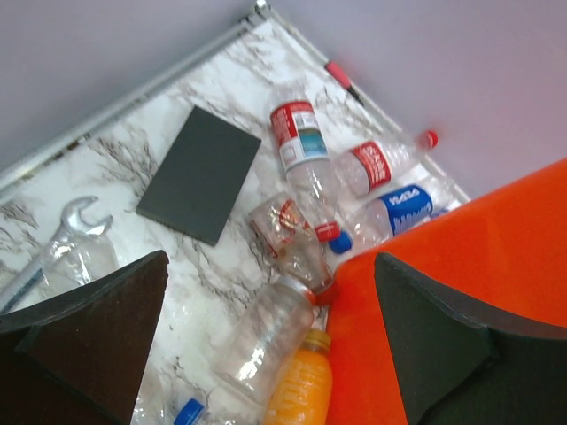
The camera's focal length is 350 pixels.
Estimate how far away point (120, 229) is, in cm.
39.6
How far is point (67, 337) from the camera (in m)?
0.08
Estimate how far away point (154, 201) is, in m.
0.40
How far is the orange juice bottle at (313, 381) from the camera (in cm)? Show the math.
Actual span ≈ 5.4 cm
Edge pixels: (285, 376), (332, 385)
Span in the image = sqrt((332 - 285)^2 + (385 - 376)^2) = 48 px
Depth = focal length * actual span / span in the image = 350 * 5.4 / 48 = 39.4 cm
